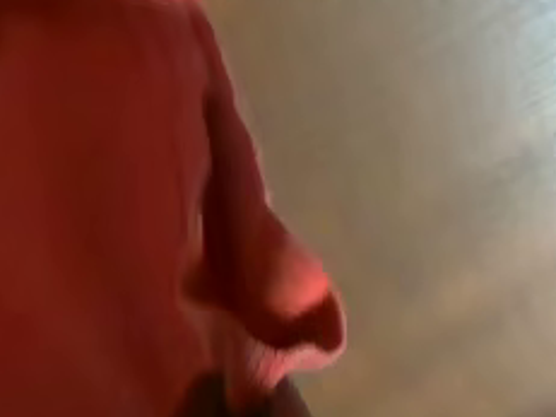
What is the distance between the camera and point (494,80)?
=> 24.1 cm.
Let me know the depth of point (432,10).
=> 22.8 cm.
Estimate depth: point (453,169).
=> 25.6 cm.
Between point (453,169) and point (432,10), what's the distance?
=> 5.4 cm.
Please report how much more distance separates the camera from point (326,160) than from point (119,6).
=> 4.8 cm.
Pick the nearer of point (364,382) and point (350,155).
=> Point (350,155).
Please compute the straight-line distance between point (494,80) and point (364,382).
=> 12.1 cm.
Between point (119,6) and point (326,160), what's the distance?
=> 8.4 cm.
